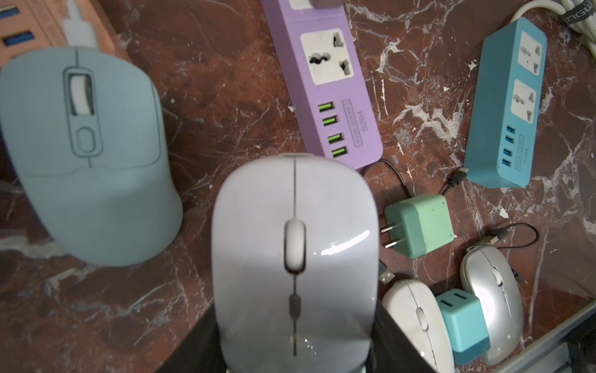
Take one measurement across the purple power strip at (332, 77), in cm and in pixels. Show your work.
Actual span ~ 5.6 cm
Edges: (288, 90), (360, 69)
Span in pixels = sqrt((360 - 288)**2 + (90 - 69)**2) = 75 px
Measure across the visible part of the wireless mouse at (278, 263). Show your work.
Actual span ~ 5.3 cm
Edges: (212, 264), (378, 262)
Span in pixels = sqrt((378 - 212)**2 + (264 - 262)**2) = 166 px
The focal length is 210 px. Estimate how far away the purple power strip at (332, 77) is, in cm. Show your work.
Depth = focal length * actual span / span in pixels = 210 * 5.6 / 75 = 15.7 cm
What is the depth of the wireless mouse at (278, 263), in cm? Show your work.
Depth = focal length * actual span / span in pixels = 210 * 5.3 / 166 = 6.7 cm
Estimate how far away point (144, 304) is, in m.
0.140
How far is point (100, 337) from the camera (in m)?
0.133
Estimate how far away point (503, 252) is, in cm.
23.8
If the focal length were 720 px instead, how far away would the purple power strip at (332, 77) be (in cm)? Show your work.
Depth = focal length * actual span / span in pixels = 720 * 5.6 / 75 = 53.8 cm
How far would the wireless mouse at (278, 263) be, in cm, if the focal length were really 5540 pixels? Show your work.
Depth = focal length * actual span / span in pixels = 5540 * 5.3 / 166 = 176.9 cm
